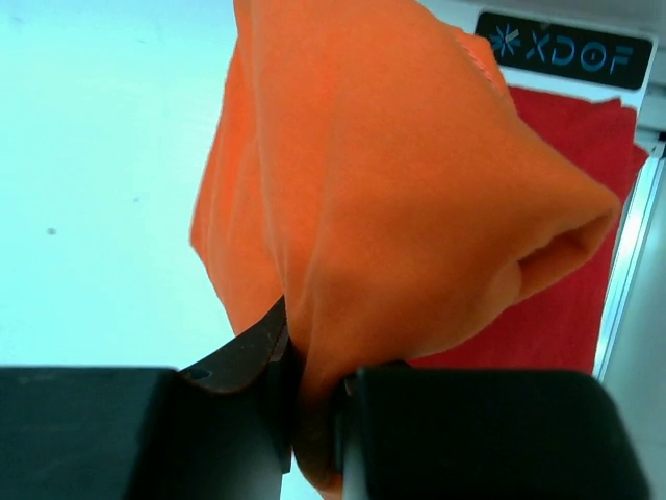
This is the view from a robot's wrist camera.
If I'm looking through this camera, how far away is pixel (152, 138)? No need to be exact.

The depth is 12 in.

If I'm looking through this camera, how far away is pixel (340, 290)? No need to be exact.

The depth is 3 in.

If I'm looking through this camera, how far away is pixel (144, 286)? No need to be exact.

The depth is 12 in.

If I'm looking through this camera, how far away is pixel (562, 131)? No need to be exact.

The depth is 9 in.

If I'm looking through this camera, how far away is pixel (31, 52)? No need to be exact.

The depth is 12 in.

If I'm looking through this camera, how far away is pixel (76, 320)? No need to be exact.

The depth is 12 in.

